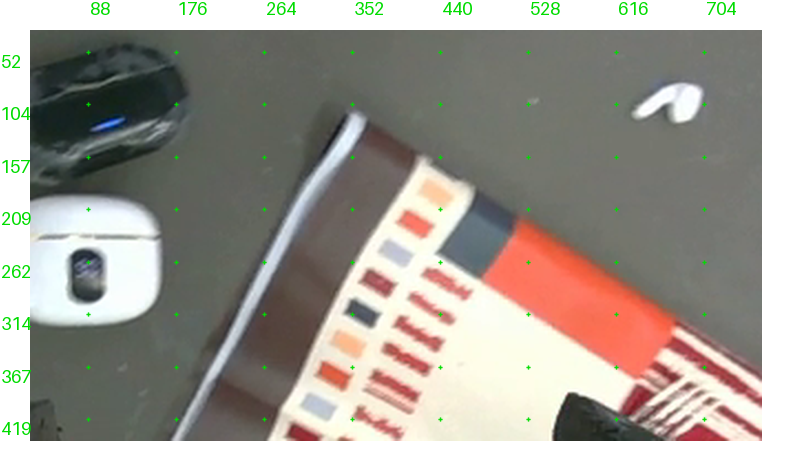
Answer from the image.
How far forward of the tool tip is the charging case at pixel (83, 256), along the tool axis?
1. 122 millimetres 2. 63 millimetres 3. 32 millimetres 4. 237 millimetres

1.

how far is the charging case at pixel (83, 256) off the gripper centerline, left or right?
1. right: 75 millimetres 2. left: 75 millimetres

2.

